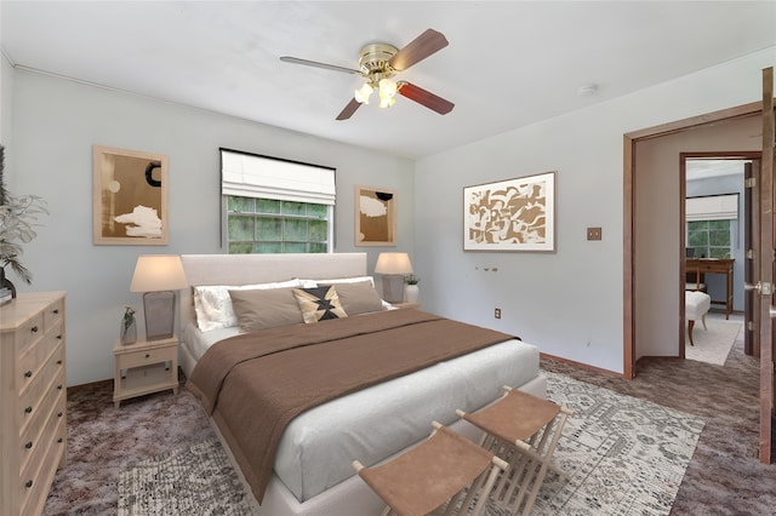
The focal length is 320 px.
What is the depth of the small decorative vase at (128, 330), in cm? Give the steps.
Opposite edges: (131, 319), (131, 344)
Real span ≈ 20.6 cm
Span in the image = 344 - 319 = 25 px
Distance = focal length * real span / span in the image = 320 * 20.6 / 25 = 263.7 cm
